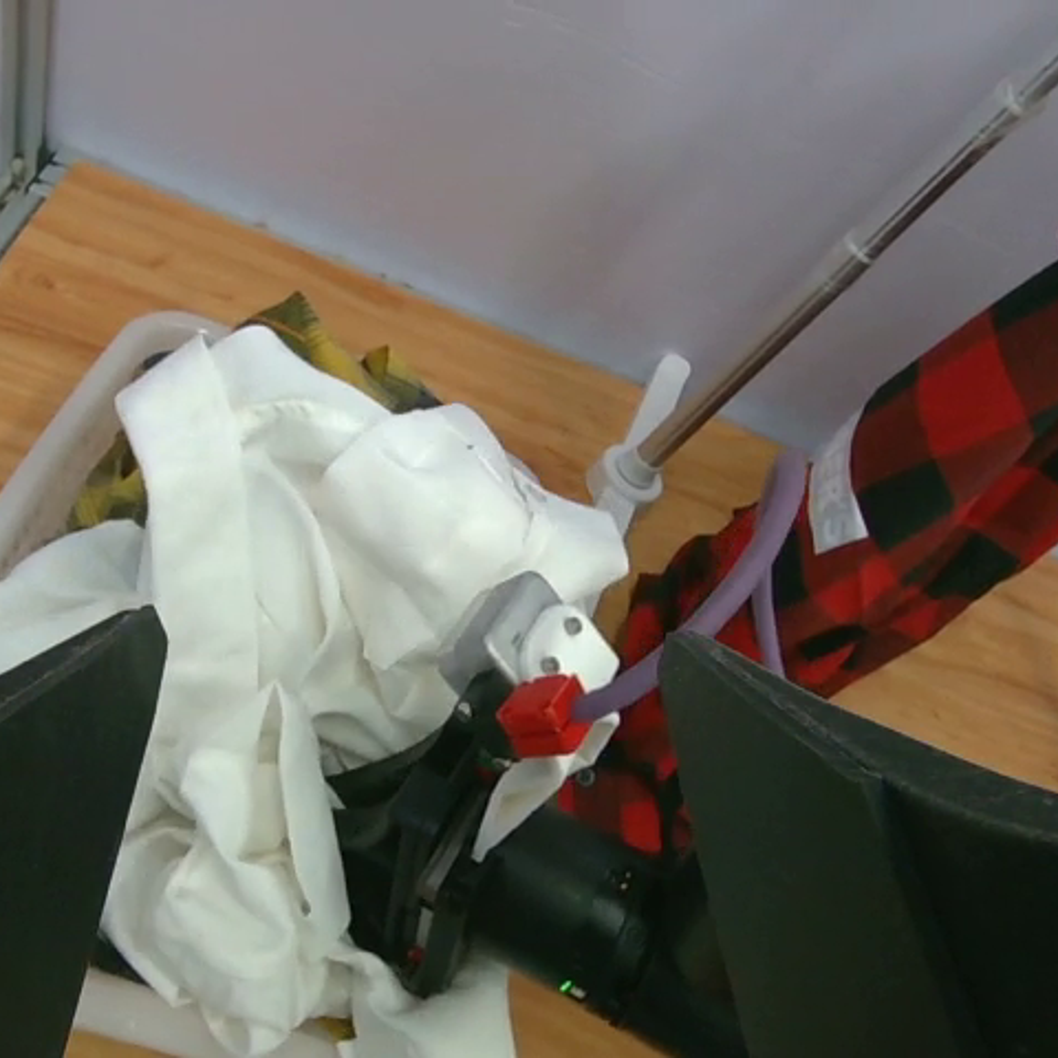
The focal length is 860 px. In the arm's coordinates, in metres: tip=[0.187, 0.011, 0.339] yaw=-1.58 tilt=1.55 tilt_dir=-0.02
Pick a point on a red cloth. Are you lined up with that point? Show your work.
Red cloth: pixel (979, 446)
Spot straight below the gripper: (213, 910)
Gap right in the image ≈ 0.257 m
Gap up in the image ≈ 0.172 m
Image right, in the arm's axes = (cos(yaw), sin(yaw)) = (cos(-1.58), sin(-1.58)) = (-0.009, -1.000)
Image up, in the arm's axes = (-sin(yaw), cos(yaw)) = (1.000, -0.009)
Move = gap right × image right + gap up × image up = 0.257 × (-0.009, -1.000) + 0.172 × (1.000, -0.009) = (0.170, -0.259) m
Goal = tip + move = (0.187, 0.011) + (0.170, -0.259) = (0.357, -0.248) m
Length of the move = √(0.170² + (-0.259)²) = 0.310 m
Lined up (within 0.02 m)? 0.310 ≥ 0.02, so no
